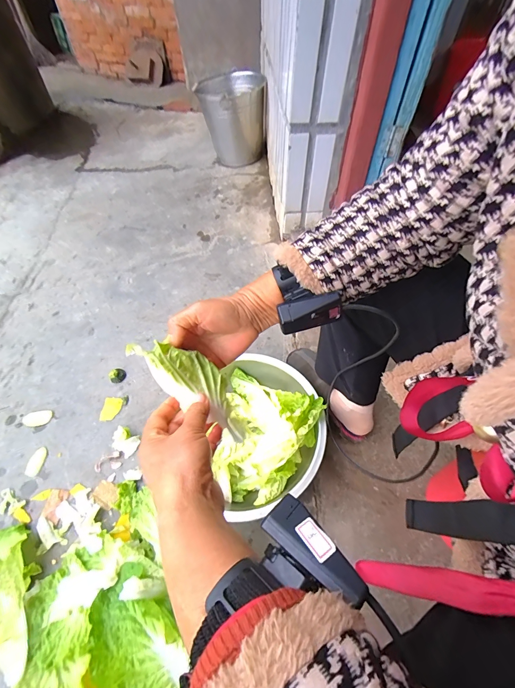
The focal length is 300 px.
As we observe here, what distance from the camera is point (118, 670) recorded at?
46.1 cm

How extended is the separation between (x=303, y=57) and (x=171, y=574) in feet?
3.20

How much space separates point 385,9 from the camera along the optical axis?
64.1 centimetres

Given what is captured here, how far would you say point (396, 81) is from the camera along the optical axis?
73.6 centimetres

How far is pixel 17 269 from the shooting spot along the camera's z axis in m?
1.14

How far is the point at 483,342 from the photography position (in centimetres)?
19.6

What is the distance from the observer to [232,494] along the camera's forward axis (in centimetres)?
60.9

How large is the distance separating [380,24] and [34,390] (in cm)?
119.5

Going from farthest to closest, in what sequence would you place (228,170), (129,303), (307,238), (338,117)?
(228,170) → (129,303) → (338,117) → (307,238)

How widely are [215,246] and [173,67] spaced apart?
193.8 centimetres

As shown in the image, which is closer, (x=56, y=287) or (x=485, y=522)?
(x=485, y=522)

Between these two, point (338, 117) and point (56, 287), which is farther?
point (56, 287)

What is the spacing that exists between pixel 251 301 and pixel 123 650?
0.58 meters

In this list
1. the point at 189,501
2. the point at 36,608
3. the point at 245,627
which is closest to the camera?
the point at 245,627

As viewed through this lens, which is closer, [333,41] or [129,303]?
[333,41]

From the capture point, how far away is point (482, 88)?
20.4 cm

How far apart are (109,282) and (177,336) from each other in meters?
0.89

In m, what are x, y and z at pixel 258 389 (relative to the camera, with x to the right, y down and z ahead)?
(0.002, 0.106, 0.714)

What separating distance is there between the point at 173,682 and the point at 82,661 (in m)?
0.15

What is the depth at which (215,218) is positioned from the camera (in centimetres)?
125.7

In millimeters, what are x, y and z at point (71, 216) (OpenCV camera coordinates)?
(-811, -556, 1331)

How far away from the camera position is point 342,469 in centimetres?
65.3

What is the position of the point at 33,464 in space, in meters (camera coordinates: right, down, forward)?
(-0.511, 0.275, 0.694)
